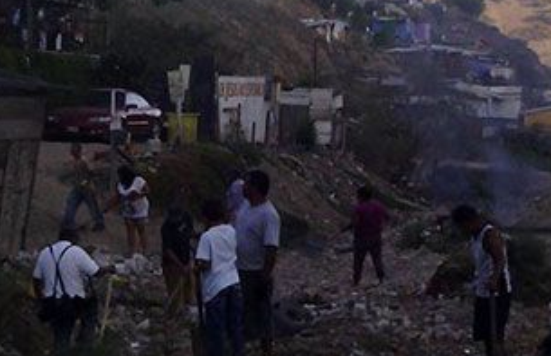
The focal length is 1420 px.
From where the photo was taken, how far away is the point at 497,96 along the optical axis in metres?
58.4

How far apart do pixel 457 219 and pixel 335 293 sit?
6945 mm

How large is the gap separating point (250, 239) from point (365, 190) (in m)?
6.39

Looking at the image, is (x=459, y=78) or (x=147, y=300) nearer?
(x=147, y=300)

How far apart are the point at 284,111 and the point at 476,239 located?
27062 millimetres

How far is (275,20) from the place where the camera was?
68.0 meters

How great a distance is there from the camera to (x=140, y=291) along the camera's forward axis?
16.2 m

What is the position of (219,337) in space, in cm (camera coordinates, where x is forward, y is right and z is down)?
(937, -37, 105)

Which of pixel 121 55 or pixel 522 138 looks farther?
pixel 522 138

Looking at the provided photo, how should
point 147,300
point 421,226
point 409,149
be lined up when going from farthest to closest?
point 409,149, point 421,226, point 147,300

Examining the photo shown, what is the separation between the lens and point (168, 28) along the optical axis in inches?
1770

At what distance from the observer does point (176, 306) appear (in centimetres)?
1357

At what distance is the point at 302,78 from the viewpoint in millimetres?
57374

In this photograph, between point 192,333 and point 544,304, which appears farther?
point 544,304

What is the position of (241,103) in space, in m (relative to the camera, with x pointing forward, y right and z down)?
(34.19, -0.82, -1.77)

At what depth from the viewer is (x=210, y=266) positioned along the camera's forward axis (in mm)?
9458

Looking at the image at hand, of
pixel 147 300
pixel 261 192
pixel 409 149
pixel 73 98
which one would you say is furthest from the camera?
pixel 409 149

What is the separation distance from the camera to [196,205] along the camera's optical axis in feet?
77.5

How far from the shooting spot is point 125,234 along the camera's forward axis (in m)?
20.2

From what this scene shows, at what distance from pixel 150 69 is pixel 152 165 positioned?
43.4 feet

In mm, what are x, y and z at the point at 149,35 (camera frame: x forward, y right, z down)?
(43608, -3827, -4327)

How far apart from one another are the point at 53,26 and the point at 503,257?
31.9m

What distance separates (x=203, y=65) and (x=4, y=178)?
20.0m
